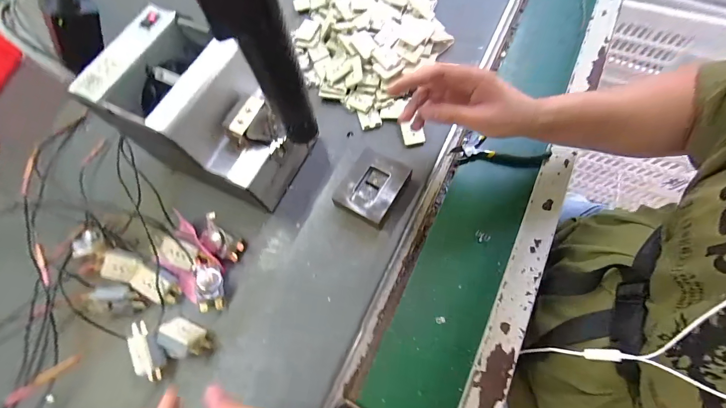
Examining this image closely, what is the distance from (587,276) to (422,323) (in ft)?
0.633

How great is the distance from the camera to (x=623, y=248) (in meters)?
0.356

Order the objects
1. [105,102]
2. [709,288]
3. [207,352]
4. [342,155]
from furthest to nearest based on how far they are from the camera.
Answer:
[342,155], [207,352], [105,102], [709,288]

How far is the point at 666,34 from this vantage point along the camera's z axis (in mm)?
742

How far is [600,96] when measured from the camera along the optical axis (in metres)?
0.345

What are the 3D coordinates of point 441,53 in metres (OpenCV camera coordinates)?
(0.117, -0.223, 0.479)

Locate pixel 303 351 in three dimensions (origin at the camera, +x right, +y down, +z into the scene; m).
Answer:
(-0.062, 0.156, 0.343)

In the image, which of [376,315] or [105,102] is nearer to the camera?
[105,102]

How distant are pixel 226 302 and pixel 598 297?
0.405m

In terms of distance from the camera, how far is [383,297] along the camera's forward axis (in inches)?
15.12

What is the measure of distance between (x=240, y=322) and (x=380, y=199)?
206 millimetres

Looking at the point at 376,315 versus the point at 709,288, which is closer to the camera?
the point at 709,288

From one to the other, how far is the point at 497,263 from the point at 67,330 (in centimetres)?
49.3

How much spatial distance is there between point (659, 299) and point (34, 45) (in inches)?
35.18

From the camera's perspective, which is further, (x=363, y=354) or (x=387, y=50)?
(x=387, y=50)

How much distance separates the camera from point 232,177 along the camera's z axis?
337 millimetres

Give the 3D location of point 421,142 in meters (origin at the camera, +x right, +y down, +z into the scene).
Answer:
(0.075, -0.080, 0.416)

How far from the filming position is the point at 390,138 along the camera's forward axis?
0.429 m

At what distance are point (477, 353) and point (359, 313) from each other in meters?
0.138

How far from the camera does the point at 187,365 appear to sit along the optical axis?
1.107 feet

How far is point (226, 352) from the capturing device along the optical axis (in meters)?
0.342

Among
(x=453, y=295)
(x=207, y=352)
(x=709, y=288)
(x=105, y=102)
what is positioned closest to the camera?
(x=709, y=288)

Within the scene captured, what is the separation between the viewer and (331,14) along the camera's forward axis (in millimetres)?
465
